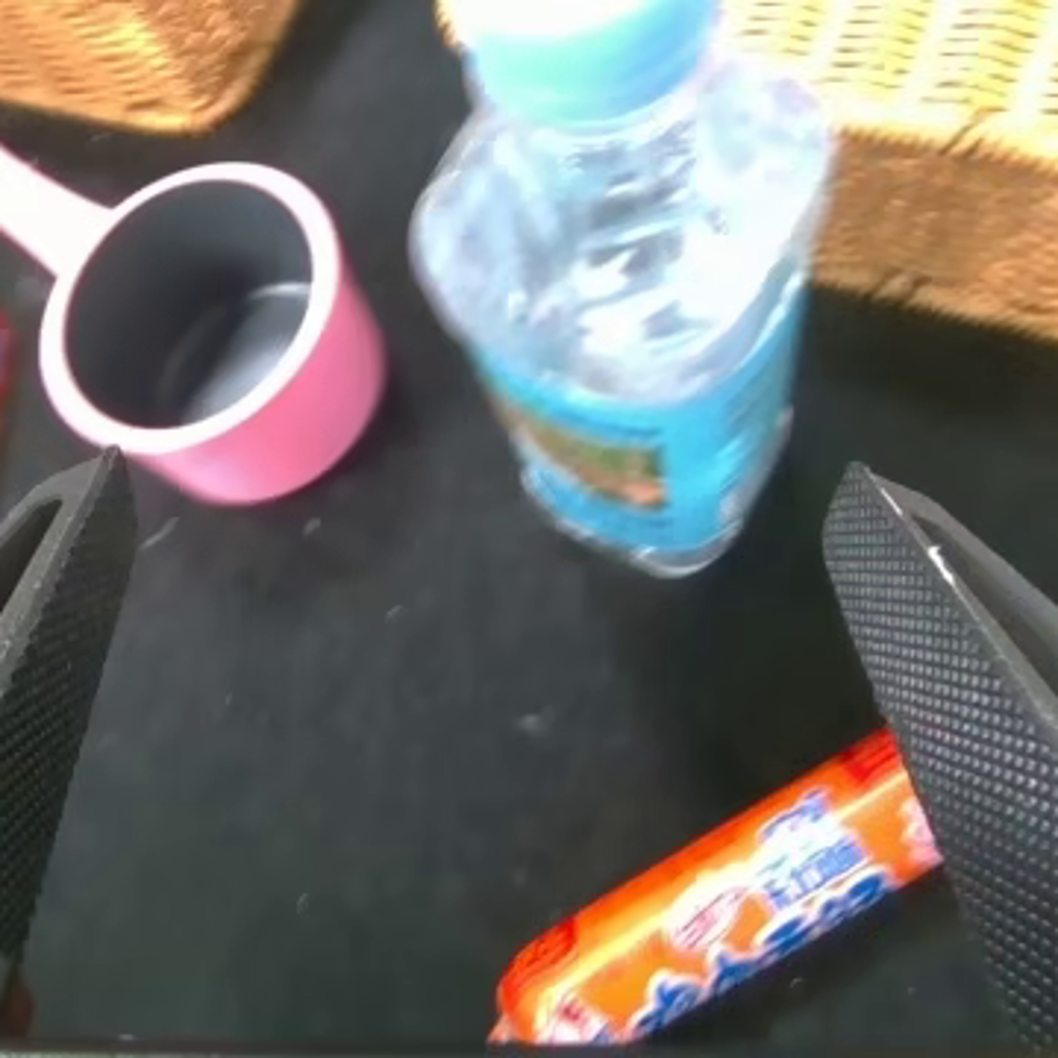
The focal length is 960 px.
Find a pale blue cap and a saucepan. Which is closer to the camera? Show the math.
Pale blue cap: at (574, 60), depth ≈ 11.1 cm
Saucepan: at (216, 368), depth ≈ 31.6 cm
Depths: 11.1 < 31.6
Answer: pale blue cap
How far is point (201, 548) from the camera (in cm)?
29.8
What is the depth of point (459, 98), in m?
0.322
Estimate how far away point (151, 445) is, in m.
0.251
